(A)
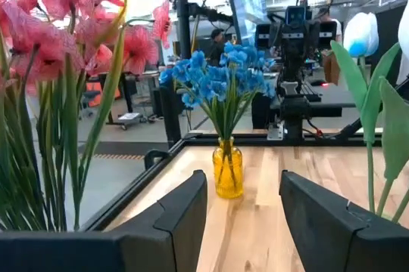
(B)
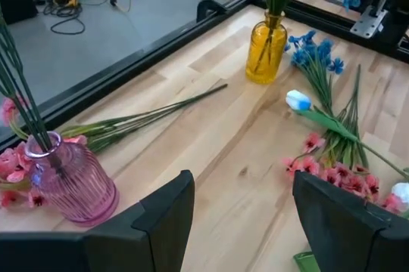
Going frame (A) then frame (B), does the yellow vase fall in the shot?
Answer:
no
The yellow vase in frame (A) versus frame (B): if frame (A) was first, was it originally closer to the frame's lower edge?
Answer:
yes
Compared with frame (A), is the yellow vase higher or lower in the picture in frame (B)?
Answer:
higher
